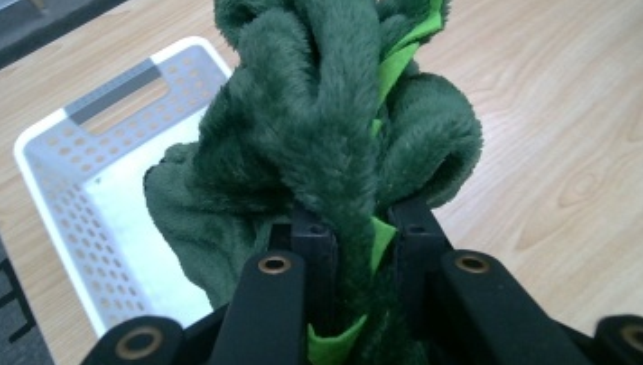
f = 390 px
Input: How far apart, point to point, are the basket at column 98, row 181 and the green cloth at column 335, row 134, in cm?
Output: 34.7 cm.
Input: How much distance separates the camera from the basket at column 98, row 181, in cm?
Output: 35.5 cm.
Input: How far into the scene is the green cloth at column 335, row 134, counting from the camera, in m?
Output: 0.078 m.
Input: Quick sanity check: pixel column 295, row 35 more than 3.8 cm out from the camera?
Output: Yes.
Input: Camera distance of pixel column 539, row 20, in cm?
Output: 41.5 cm.
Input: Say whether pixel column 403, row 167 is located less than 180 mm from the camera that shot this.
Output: Yes.
